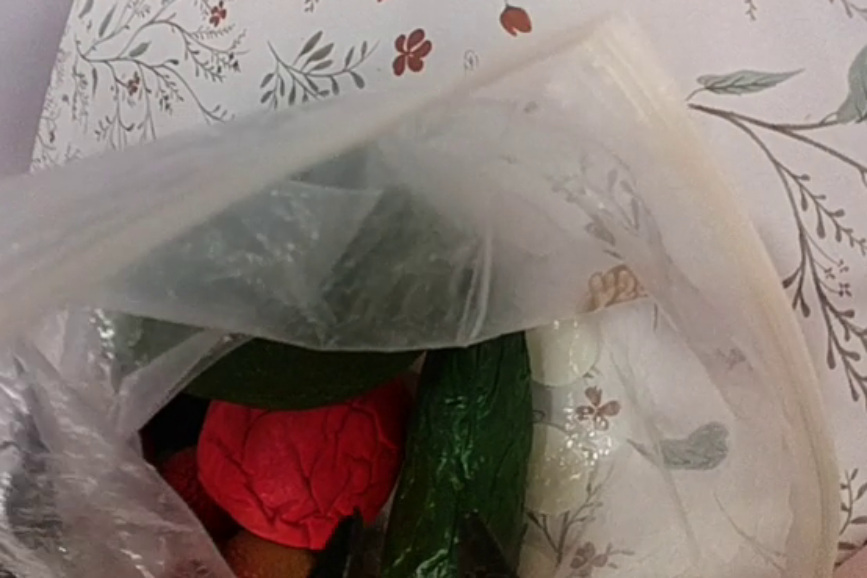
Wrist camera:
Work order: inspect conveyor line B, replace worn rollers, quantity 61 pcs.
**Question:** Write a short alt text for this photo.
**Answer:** An open, see-through plastic bag holding red and green items lies on a surface with a floral pattern.

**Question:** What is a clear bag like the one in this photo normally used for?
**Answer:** It is normally used for holding, carrying or storing things such as food.

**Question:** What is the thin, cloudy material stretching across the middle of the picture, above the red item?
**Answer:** It is part of a translucent plastic bag.

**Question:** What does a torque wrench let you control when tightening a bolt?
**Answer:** It lets you control how much turning force is applied to the bolt.

**Question:** Relative to the hand, does the green cucumber located at (467, 437) fall on the left or right?
**Answer:** Right

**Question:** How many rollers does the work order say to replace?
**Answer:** The work order says to replace 61 pcs.

